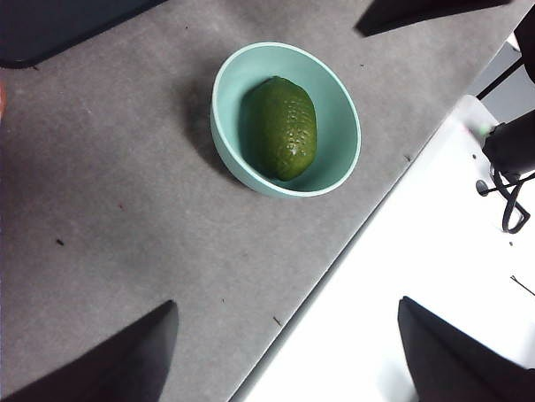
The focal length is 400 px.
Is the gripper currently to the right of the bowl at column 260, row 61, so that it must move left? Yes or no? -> yes
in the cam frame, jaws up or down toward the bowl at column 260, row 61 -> up
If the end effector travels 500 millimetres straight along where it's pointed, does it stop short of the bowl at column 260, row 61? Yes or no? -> no
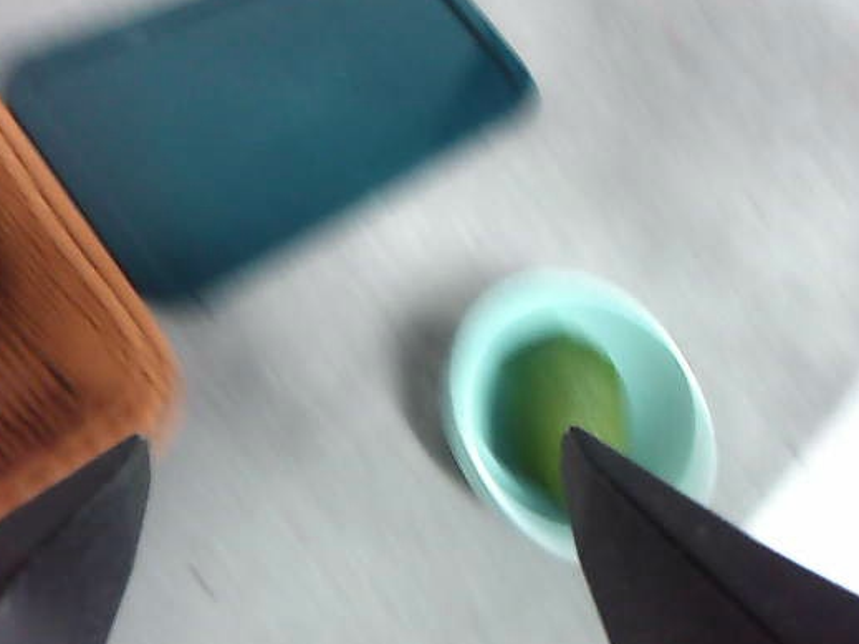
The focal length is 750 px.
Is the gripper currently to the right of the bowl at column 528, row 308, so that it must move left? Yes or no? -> no
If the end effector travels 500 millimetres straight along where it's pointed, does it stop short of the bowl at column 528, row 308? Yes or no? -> no
